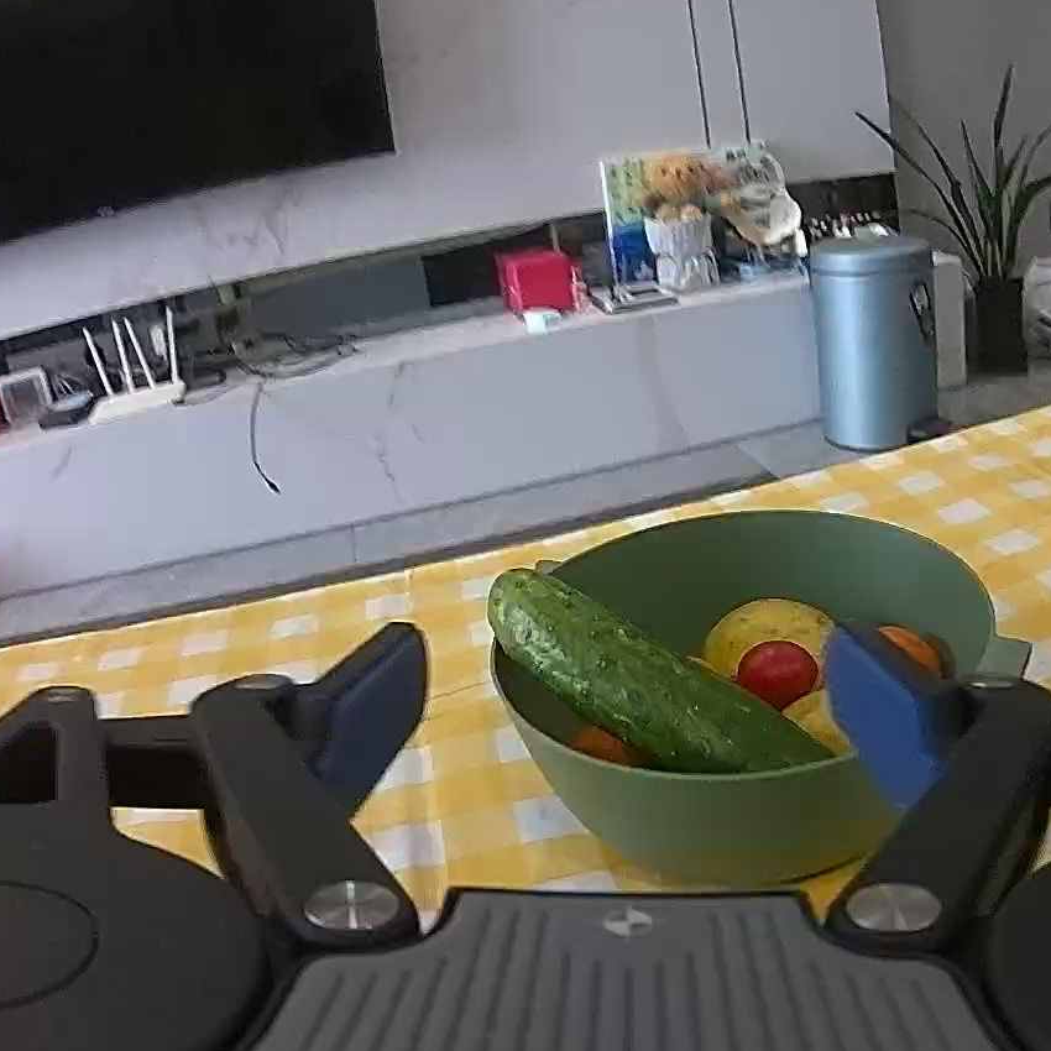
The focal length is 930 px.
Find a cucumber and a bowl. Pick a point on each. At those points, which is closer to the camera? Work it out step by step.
Cucumber: pixel (618, 678), depth ≈ 30.7 cm
Bowl: pixel (790, 824), depth ≈ 27.0 cm
Compare the depths: 27.0 < 30.7
Closer: bowl
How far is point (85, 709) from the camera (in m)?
0.085
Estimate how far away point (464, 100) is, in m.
1.840
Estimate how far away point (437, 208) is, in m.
1.887
